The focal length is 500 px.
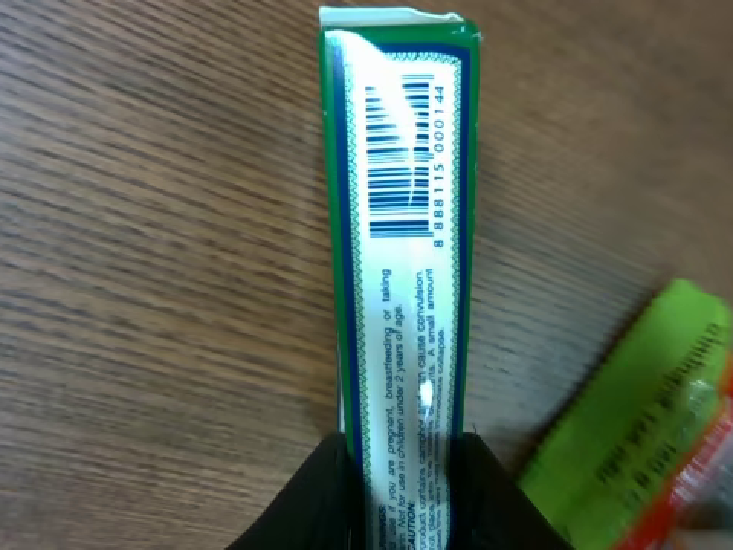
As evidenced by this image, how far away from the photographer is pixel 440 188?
70 mm

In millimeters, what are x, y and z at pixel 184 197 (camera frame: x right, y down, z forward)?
(-38, -16, 107)

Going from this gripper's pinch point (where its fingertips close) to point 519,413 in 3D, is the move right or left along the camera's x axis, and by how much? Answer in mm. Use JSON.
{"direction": "right", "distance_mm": 36}

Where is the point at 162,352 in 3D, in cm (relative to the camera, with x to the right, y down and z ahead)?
(-4.4, 1.7, 11.1)

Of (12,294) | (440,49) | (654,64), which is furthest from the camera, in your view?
(654,64)

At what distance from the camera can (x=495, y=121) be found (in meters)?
0.121

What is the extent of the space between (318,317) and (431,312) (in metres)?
0.048

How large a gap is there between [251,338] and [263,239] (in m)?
0.023

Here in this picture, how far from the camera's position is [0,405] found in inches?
4.12

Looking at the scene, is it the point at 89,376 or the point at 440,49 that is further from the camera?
the point at 89,376

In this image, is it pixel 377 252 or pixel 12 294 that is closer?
pixel 377 252

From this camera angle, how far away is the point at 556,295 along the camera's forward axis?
5.20 inches

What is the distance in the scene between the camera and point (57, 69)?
9.8cm

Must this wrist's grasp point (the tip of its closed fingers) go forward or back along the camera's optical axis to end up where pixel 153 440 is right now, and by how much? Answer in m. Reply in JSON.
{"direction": "forward", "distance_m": 0.018}

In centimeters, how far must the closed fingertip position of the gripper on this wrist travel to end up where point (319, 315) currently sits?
3.8

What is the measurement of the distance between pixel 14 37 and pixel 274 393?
8.7 centimetres

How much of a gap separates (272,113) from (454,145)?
5.4cm

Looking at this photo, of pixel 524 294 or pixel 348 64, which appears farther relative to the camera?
pixel 524 294

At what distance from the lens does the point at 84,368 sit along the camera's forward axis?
107mm

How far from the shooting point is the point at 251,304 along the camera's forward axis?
0.372 ft

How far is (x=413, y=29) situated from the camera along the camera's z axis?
0.065m

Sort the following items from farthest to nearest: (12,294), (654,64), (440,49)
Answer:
(654,64) > (12,294) > (440,49)

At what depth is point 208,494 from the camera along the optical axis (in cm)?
11.8

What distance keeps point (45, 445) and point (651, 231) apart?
15.9 cm

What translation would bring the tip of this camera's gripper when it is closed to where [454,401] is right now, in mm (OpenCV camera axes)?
(7, -14, -15)

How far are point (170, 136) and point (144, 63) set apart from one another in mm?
15

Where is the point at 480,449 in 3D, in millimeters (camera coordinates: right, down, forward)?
(19, 29, 81)
